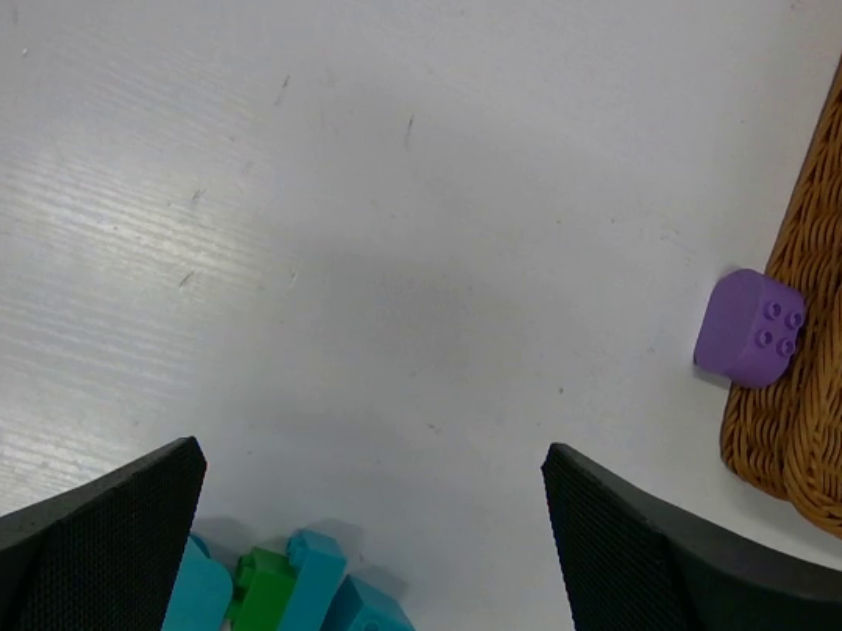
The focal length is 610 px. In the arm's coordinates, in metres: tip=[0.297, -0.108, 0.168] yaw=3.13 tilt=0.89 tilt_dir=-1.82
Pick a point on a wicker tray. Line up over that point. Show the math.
Wicker tray: at (811, 438)
Where the gripper would land: (293, 407)
Offset right in the image ≈ 0.259 m
Offset up in the image ≈ -0.014 m
Image right, in the arm's axes = (cos(yaw), sin(yaw)) = (cos(3.13), sin(3.13)) = (-1.000, 0.012)
Image up, in the arm's axes = (-sin(yaw), cos(yaw)) = (-0.012, -1.000)
Move = offset right * image right + offset up * image up = 0.259 * (-1.000, 0.012) + (-0.014) * (-0.012, -1.000) = (-0.259, 0.017) m
New position = tip + move = (0.297, -0.108) + (-0.259, 0.017) = (0.038, -0.091) m
Distance to move = sqrt((-0.259)^2 + 0.017^2) = 0.260 m
Already lined up (within 0.02 m)? 0.260 >= 0.02, so no
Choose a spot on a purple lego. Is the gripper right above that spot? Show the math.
Purple lego: at (756, 316)
Where the gripper would land: (293, 407)
Offset right in the image ≈ 0.243 m
Offset up in the image ≈ 0.050 m
Image right, in the arm's axes = (cos(yaw), sin(yaw)) = (cos(3.13), sin(3.13)) = (-1.000, 0.012)
Image up, in the arm's axes = (-sin(yaw), cos(yaw)) = (-0.012, -1.000)
Move = offset right * image right + offset up * image up = 0.243 * (-1.000, 0.012) + 0.050 * (-0.012, -1.000) = (-0.244, -0.047) m
New position = tip + move = (0.297, -0.108) + (-0.244, -0.047) = (0.053, -0.155) m
Distance to move = sqrt((-0.244)^2 + (-0.047)^2) = 0.248 m
Lined up (within 0.02 m)? 0.248 >= 0.02, so no
